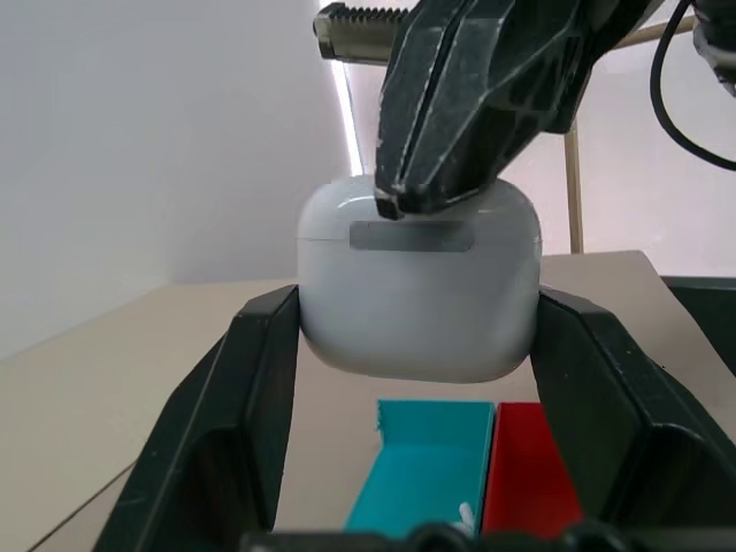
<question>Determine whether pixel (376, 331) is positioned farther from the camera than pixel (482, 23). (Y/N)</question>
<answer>Y</answer>
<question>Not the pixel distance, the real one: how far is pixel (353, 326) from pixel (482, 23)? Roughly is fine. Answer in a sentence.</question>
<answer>The actual distance between pixel (353, 326) and pixel (482, 23) is close to 6 cm.</answer>
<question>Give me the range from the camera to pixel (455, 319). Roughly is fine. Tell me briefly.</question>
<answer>Pixel (455, 319) appears at a camera distance of 9 cm.</answer>
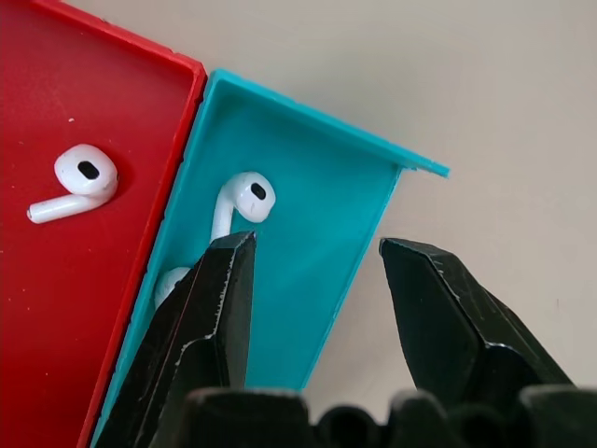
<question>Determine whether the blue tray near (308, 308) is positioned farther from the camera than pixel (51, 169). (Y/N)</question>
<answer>Y</answer>
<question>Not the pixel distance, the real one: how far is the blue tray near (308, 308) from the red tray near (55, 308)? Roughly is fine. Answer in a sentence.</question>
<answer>The actual distance between the blue tray near (308, 308) and the red tray near (55, 308) is close to 9 cm.</answer>
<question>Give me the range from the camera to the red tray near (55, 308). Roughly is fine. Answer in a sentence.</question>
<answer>The red tray near (55, 308) appears at a camera distance of 13 cm.</answer>
